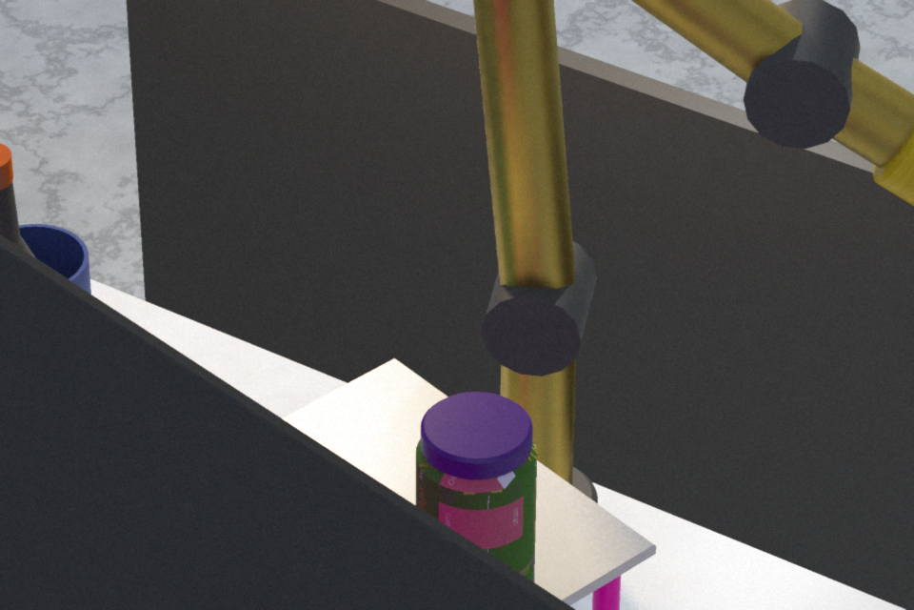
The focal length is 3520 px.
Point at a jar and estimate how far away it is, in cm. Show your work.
Location: (481, 474)
Opposite edges: (415, 485), (536, 487)
Size in the image = √((536 − 415)² + (487 − 485)²) = 121 px
Real size ≈ 6.5 cm
Distance from the camera = focal length × real size / size in the image = 3520 × 6.5 / 121 = 189.1 cm
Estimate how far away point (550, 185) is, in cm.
213.8
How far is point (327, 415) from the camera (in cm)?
211.8
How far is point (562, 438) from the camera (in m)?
2.26
